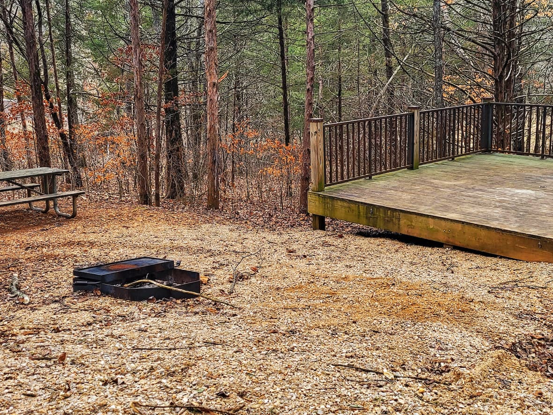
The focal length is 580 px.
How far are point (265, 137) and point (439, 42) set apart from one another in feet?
30.3

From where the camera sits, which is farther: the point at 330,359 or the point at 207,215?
the point at 207,215

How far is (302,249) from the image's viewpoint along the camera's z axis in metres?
7.41

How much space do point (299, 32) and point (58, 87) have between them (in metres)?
6.89

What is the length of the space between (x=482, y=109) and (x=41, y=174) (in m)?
7.83

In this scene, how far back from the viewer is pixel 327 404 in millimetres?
2988

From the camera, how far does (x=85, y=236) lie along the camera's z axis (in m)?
8.34

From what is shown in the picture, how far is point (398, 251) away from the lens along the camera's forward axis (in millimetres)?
7101

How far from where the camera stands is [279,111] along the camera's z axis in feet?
69.8

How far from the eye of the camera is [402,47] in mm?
18279

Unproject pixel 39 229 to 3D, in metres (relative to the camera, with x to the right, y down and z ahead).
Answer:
(-3.45, 0.32, 8.92)

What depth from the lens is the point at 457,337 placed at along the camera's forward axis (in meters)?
3.96

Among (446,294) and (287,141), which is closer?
(446,294)

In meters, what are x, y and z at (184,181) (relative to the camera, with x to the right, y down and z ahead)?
(-2.23, -0.63, 14.66)

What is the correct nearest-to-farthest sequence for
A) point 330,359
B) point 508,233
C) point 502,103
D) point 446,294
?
point 330,359 → point 446,294 → point 508,233 → point 502,103

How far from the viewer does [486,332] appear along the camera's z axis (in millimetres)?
4077

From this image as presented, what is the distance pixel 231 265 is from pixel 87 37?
38.9ft

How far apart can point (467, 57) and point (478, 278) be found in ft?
34.0

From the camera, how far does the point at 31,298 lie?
5.23 m

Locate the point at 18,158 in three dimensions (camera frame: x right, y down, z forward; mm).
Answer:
(-7395, -1427, 17663)

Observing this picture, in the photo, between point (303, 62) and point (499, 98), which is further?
point (303, 62)

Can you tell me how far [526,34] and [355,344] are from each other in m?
9.36

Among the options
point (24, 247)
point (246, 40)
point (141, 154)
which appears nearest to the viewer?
point (24, 247)
